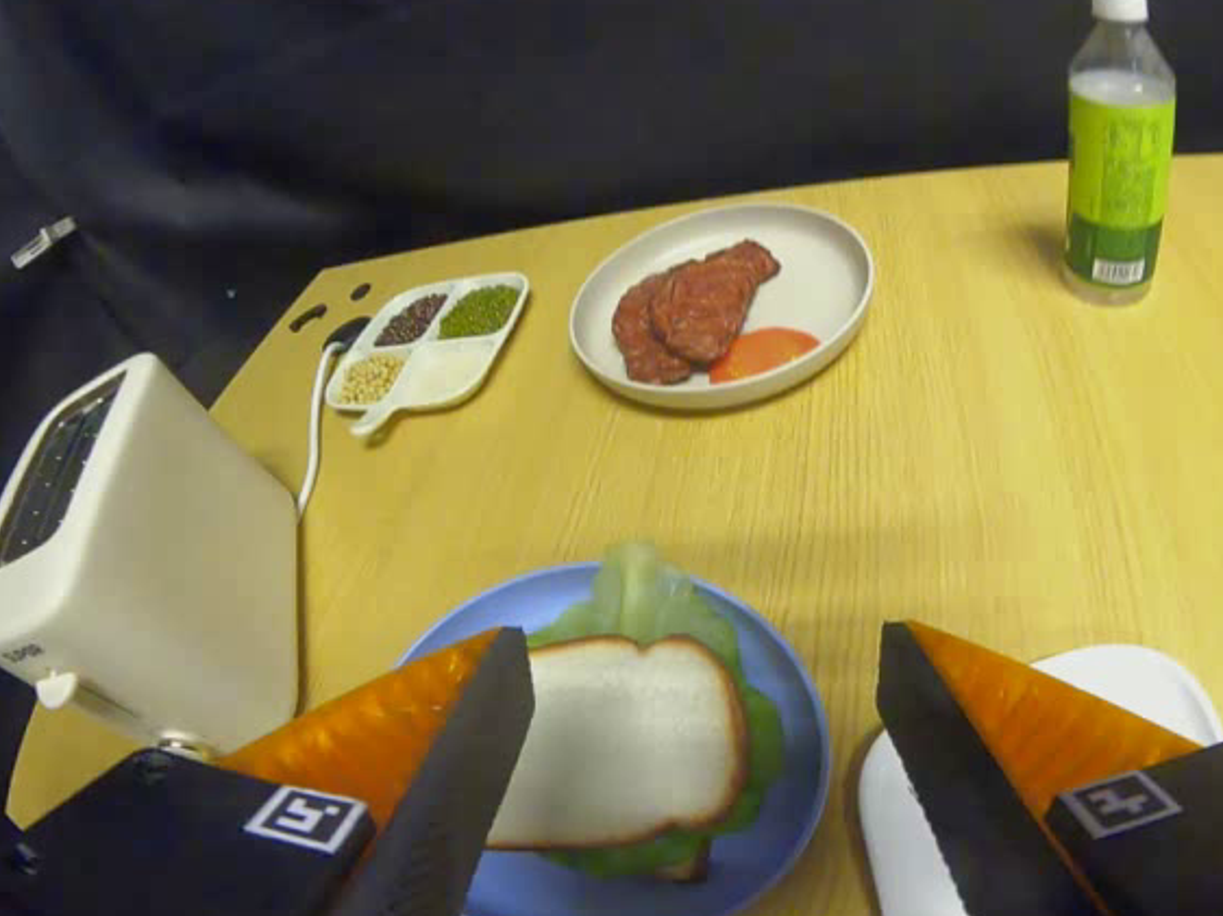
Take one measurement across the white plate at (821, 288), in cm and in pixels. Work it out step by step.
Real span ~ 20.8 cm
Edges: (572, 345), (874, 269)
Apparent span = sqrt((874 - 572)**2 + (345 - 269)**2) = 311 px
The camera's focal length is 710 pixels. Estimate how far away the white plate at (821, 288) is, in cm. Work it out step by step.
Distance = focal length * real span / apparent span = 710 * 20.8 / 311 = 47.5 cm
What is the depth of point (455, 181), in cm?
67.9
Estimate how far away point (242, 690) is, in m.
0.254
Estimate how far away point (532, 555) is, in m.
0.360
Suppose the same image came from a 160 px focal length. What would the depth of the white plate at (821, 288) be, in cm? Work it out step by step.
Distance = focal length * real span / apparent span = 160 * 20.8 / 311 = 10.7 cm
